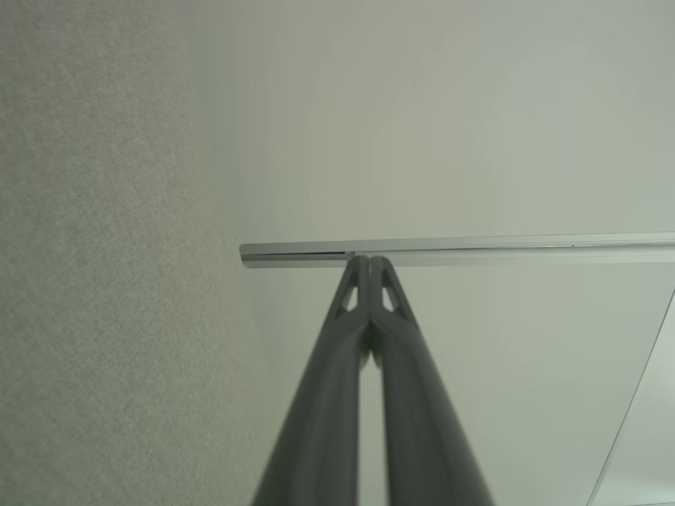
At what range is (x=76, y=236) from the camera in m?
0.198

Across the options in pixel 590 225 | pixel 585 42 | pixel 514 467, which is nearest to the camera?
pixel 585 42

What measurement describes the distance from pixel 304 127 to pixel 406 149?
0.194 meters

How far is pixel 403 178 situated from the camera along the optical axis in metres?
0.670

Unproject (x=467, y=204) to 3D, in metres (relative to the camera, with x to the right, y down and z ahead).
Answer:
(0.269, -0.101, 0.681)

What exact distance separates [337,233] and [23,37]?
60.2cm

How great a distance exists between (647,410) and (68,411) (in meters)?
1.244

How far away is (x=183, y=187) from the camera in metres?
0.309

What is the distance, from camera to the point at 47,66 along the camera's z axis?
182 mm

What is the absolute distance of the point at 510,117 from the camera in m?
0.589

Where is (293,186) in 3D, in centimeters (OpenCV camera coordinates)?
(-8.5, -13.4, 70.2)

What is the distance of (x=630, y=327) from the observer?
28.63 inches

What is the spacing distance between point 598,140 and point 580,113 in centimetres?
6.8

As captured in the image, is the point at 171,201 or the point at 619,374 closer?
the point at 171,201

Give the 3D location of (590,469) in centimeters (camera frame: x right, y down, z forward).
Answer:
(78.3, 68.1, 98.3)

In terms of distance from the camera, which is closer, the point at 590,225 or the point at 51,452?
the point at 51,452

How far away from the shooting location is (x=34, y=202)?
0.174m

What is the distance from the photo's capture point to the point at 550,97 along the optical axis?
1.848 ft

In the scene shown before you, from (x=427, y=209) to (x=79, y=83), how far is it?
59.6cm

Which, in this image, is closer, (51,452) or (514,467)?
(51,452)

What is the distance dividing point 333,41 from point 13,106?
0.514 metres

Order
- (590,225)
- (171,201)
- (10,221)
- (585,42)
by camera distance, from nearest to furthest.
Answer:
(10,221), (171,201), (585,42), (590,225)

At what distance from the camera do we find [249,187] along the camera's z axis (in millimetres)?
713
